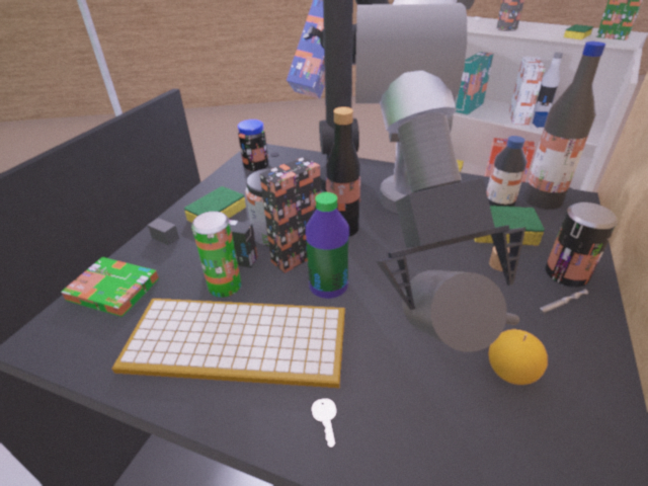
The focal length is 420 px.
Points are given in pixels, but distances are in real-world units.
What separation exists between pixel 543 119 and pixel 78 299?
162.9cm

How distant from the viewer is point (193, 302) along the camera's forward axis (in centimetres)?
64.8

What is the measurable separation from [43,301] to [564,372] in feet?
3.191

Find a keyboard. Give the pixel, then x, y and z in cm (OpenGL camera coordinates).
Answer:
[237, 342], at (-11.9, -13.7, -57.9)

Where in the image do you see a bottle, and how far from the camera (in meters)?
[344,170], 0.707 meters

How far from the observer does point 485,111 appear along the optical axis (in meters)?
1.758

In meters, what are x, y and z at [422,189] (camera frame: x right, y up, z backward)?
(0.099, 0.053, -0.424)

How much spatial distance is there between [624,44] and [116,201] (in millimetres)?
1578

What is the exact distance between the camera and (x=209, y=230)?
0.592 m

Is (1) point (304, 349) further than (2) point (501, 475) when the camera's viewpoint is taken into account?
Yes

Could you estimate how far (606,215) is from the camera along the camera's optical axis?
0.615 m

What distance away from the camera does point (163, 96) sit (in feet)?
3.615

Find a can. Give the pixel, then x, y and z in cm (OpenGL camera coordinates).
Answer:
[217,253], at (-15.6, -1.6, -61.5)

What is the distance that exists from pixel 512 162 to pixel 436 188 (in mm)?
460

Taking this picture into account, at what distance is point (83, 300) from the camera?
0.655 m

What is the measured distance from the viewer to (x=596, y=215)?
0.615 m

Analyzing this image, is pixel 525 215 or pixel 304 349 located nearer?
pixel 304 349

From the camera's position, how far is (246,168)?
100.6 centimetres

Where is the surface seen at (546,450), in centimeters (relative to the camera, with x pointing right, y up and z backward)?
(24.8, -23.1, -47.0)
